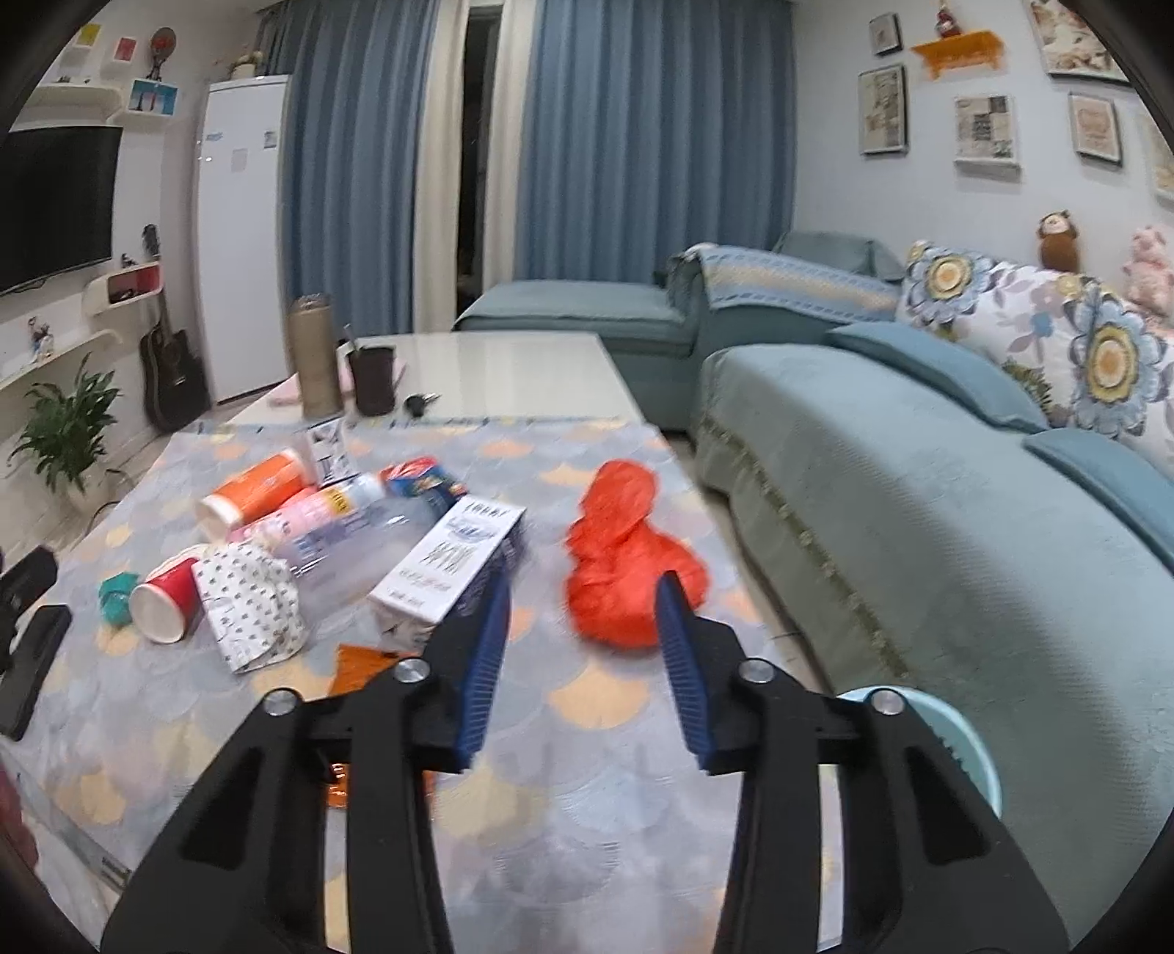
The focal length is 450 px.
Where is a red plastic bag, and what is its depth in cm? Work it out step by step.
Pixel: (621, 558)
Edge pixels: (566, 589), (665, 535)
Apparent size = sqrt((665 - 566)**2 + (589 - 535)**2) = 113 px
Physical size ~ 7.3 cm
Depth = focal length * physical size / apparent size = 450 * 7.3 / 113 = 29.1 cm
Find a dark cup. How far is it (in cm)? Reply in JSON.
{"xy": [373, 365], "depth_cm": 57.7}
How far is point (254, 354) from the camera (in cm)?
175.0
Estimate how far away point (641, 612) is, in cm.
25.0
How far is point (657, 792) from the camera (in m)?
0.183
